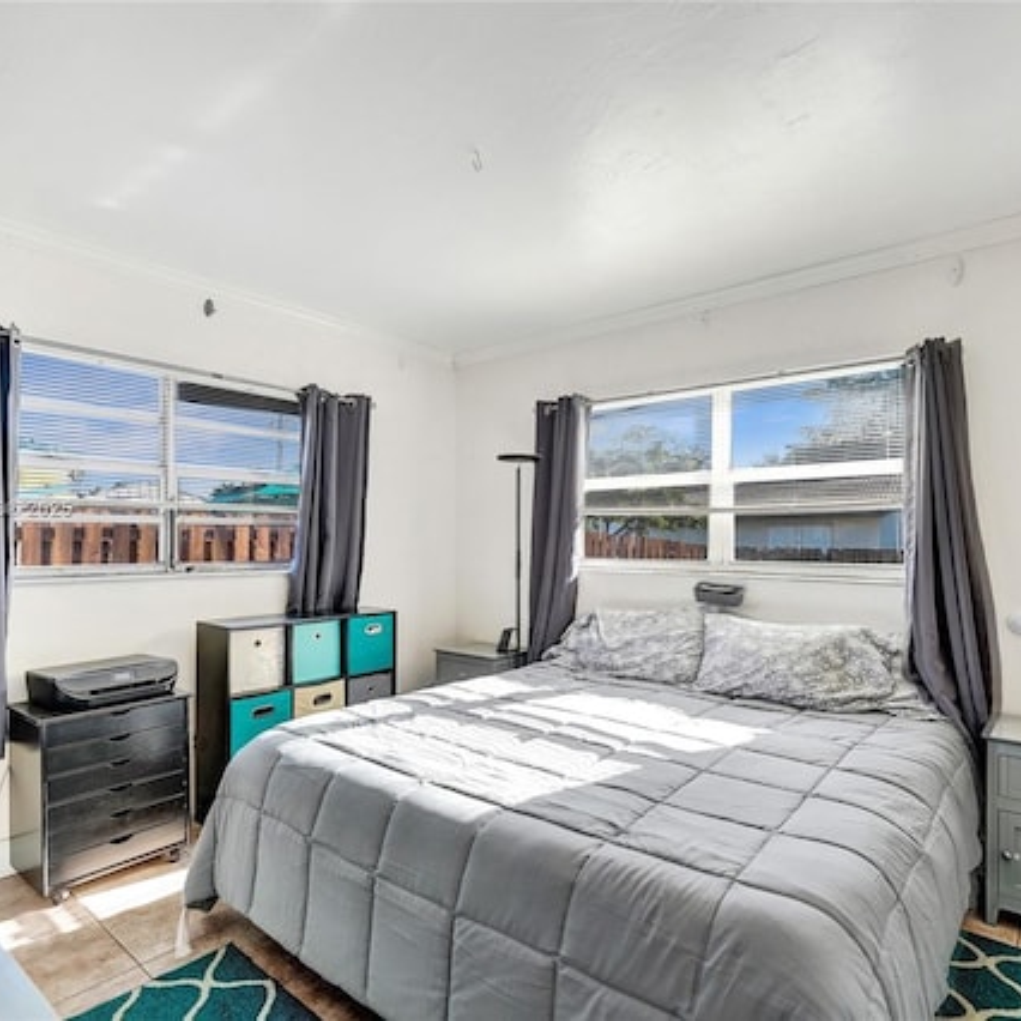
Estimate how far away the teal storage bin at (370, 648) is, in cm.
391.8
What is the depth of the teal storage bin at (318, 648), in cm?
363.3
